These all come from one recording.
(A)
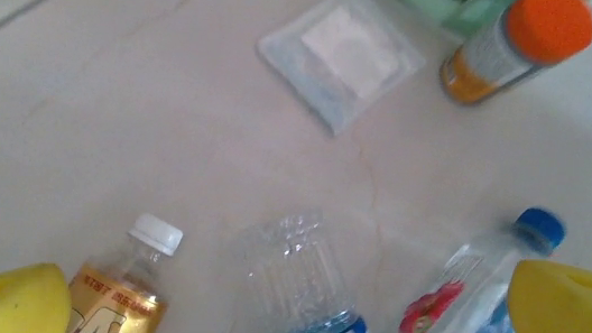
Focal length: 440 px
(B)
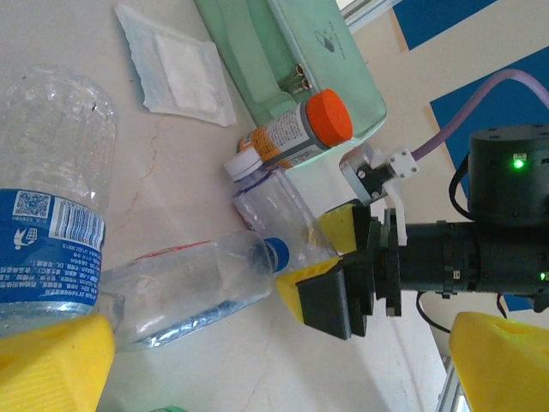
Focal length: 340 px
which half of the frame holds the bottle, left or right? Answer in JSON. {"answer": "left"}
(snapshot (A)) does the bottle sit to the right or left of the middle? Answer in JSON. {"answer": "left"}
